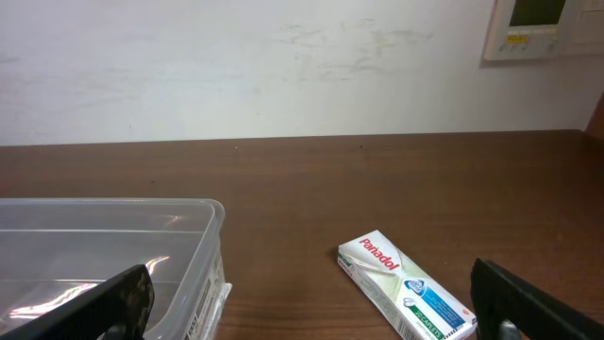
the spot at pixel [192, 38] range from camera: 53.9 cm
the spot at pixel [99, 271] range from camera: 31.1 cm
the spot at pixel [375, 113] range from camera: 60.4 cm
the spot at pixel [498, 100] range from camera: 58.8 cm
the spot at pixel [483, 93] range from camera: 58.1 cm
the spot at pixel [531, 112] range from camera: 59.9 cm
